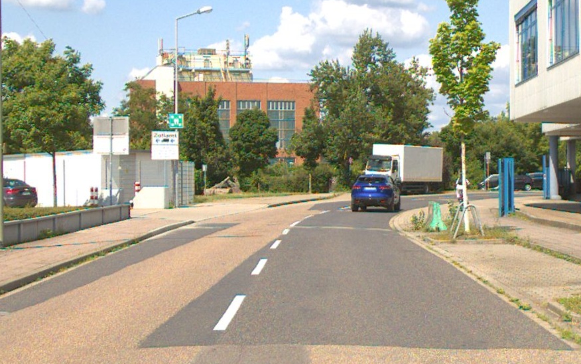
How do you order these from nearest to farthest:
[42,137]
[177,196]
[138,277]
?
[138,277]
[42,137]
[177,196]

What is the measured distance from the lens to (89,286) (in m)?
15.0

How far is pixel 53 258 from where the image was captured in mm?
19405

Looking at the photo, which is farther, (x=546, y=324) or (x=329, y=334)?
(x=546, y=324)

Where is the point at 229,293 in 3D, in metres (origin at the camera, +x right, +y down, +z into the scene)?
(-0.77, 1.35, 13.63)

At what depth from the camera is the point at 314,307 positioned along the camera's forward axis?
467 inches

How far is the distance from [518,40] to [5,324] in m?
46.1

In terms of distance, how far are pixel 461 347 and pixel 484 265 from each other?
953cm

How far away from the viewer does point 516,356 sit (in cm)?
888

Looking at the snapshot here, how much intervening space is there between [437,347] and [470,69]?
17.5 metres

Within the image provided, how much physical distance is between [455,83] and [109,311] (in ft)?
51.8

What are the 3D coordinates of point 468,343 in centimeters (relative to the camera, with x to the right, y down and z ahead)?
(162, 140, 966)

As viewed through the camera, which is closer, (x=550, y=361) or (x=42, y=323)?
(x=550, y=361)

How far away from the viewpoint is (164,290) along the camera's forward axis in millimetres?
14010

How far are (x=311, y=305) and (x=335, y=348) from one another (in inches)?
119

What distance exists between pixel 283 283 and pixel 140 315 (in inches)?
146

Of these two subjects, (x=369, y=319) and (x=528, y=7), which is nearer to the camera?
(x=369, y=319)

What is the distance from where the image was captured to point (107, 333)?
10198mm

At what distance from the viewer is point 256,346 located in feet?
30.2

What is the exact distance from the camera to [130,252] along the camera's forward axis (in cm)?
2212

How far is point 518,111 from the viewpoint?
5303cm

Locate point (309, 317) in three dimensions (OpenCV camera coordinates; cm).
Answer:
(20, 134, 1118)

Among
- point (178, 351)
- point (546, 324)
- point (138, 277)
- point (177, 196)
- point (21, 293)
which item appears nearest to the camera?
point (178, 351)
